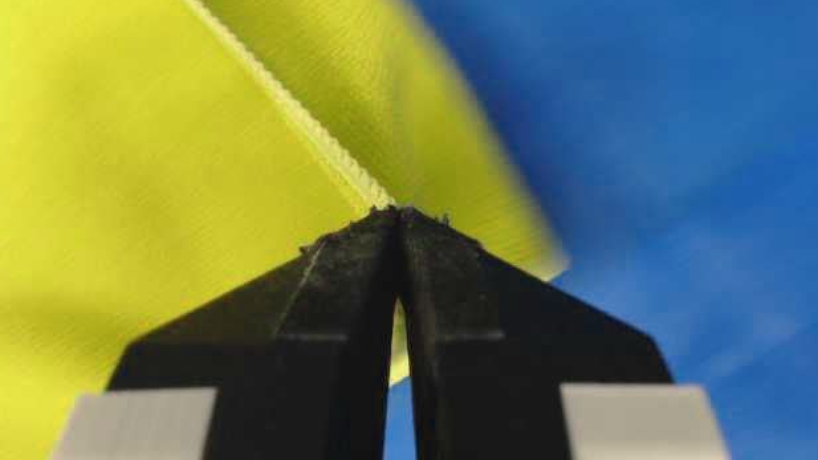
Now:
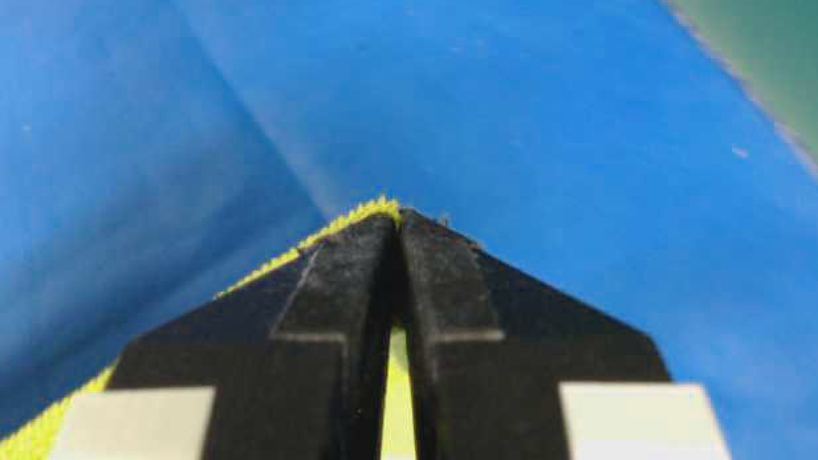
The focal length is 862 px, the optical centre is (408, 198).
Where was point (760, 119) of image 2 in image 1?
out of view
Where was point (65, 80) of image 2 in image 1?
out of view
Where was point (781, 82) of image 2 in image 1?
out of view
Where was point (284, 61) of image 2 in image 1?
out of view
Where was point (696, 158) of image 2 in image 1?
out of view
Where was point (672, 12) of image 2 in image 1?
out of view
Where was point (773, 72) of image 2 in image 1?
out of view
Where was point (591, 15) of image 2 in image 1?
out of view
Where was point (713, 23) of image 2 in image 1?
out of view
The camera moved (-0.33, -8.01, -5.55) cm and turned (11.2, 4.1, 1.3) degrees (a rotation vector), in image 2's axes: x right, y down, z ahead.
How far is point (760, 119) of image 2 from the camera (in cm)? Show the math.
Same point in image 1: out of view, so can't triangulate
Depth ~ 33.0 cm
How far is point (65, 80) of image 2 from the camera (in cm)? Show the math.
Same point in image 1: out of view, so can't triangulate
Depth ~ 33.1 cm
